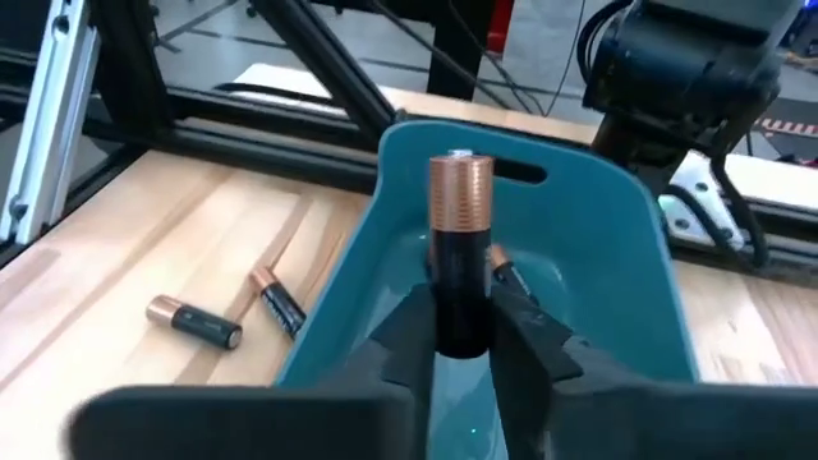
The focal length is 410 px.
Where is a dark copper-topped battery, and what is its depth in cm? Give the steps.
Pixel: (462, 170)
Edges: (430, 254), (489, 255)
Apparent span = √((489 - 430)² + (255 - 254)²) = 59 px
Actual span ≈ 1.3 cm
Depth = focal length × actual span / apparent span = 410 × 1.3 / 59 = 9.0 cm
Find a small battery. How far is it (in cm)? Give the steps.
Pixel: (171, 313)
Edges: (148, 304), (241, 340)
Apparent span = √((241 - 148)² + (340 - 304)²) = 100 px
Actual span ≈ 5.4 cm
Depth = focal length × actual span / apparent span = 410 × 5.4 / 100 = 22.1 cm
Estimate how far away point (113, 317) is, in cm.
21.8
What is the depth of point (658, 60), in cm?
21.5
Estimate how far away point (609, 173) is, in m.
0.225
